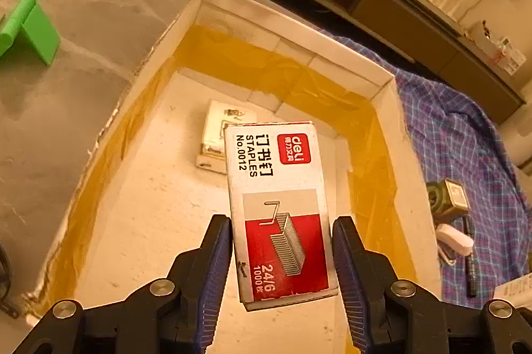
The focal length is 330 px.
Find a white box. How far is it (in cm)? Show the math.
Position in the image: (282, 242)
Endpoints: (231, 219), (326, 207)
Size in pixels = sqrt((326 - 231)**2 + (219 - 207)**2) = 96 px
True size ~ 3.6 cm
Distance = focal length * true size / size in pixels = 330 * 3.6 / 96 = 12.4 cm
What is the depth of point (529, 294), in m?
0.123
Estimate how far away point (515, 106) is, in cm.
159.4
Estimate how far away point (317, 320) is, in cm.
26.7
